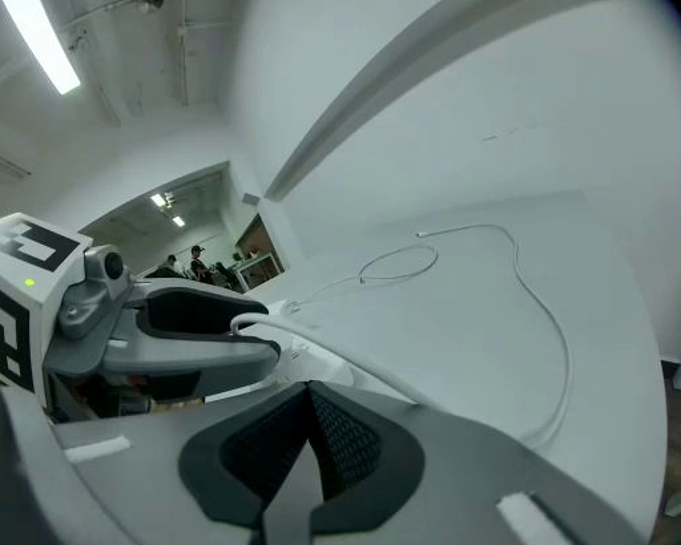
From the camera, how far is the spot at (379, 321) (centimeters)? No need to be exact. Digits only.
27

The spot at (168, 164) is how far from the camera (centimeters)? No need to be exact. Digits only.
184

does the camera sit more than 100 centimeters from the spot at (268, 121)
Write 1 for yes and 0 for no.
1

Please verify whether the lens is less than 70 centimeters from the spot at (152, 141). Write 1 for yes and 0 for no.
0

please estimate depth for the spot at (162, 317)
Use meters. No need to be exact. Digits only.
0.11

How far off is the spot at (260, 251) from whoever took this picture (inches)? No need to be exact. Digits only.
184

